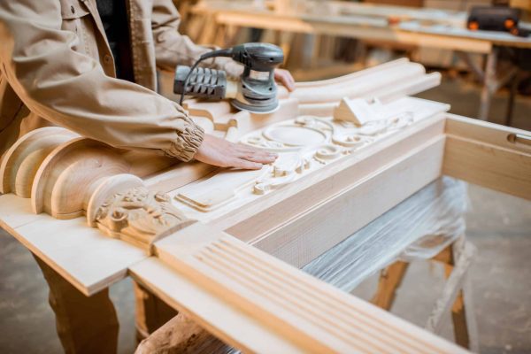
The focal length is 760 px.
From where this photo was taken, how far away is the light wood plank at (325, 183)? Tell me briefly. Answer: 1.77m, roughly.
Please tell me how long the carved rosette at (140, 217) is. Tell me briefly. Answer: Approximately 0.20m.
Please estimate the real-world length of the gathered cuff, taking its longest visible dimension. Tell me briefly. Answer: Roughly 0.09m at its longest.
